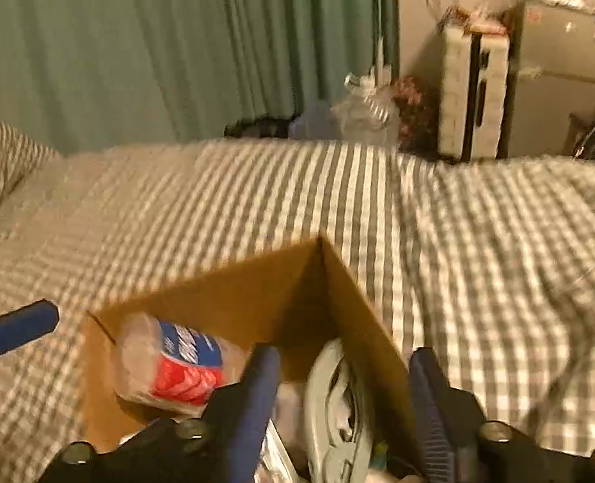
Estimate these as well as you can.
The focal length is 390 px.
Query: Point to a grey fridge, then give the depth in meters.
Result: (555, 80), 1.26 meters
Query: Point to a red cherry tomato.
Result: Not found
Query: How far does the camera sit from the point at (380, 349)? Give it in meters.
Result: 0.21
Query: Find the distance between the point at (301, 52) and the camera. Give it in meters.
Result: 1.94
Query: Where along the depth axis is the white suitcase, counting from the camera? Give it in meters.
Result: 1.42
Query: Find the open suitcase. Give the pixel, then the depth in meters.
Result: No open suitcase visible
